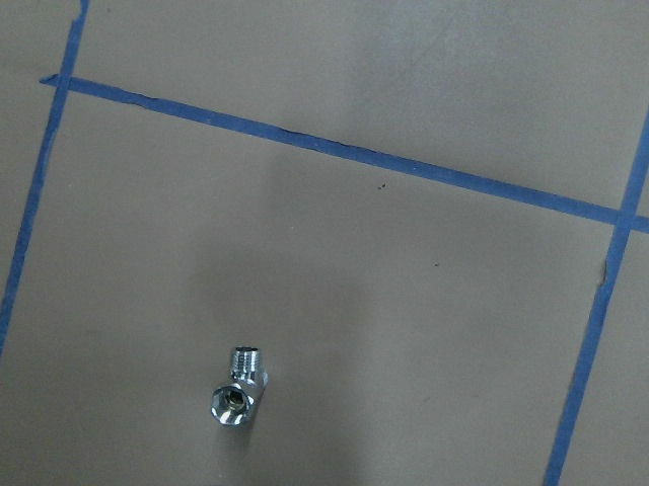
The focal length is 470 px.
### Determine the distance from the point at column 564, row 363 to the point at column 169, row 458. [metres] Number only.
0.277

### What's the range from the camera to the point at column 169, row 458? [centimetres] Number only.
32.9

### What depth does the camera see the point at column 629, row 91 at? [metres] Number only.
0.302

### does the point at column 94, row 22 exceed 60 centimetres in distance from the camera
no

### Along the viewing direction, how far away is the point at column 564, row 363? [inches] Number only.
12.1

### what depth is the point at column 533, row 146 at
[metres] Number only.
0.308

